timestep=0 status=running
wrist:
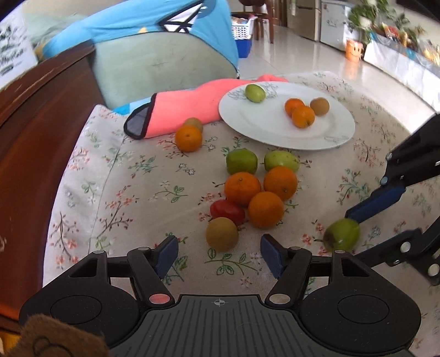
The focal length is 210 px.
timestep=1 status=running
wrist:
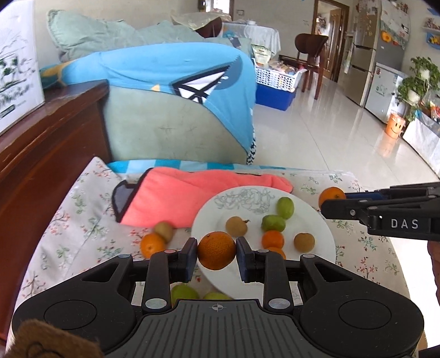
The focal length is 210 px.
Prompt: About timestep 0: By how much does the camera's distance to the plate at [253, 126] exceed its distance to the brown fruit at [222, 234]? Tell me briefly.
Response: Looks like 10.5 cm.

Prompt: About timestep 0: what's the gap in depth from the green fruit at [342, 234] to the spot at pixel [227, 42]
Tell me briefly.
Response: Roughly 21.7 cm farther from the camera.

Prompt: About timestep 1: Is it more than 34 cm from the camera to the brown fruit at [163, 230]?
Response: No

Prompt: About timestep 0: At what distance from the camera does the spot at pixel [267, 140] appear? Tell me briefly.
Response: Maybe 22.4 cm.

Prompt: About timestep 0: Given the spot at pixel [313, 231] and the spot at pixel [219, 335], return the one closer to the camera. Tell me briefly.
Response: The spot at pixel [219, 335].

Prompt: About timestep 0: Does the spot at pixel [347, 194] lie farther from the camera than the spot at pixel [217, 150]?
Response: No

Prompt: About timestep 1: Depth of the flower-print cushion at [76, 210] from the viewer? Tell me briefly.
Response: Maybe 27.4 cm.

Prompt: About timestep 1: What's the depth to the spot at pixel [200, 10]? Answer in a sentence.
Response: Its depth is about 219.4 cm.

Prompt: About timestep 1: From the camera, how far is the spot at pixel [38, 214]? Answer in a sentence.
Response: The camera is 21.7 cm from the spot at pixel [38, 214].

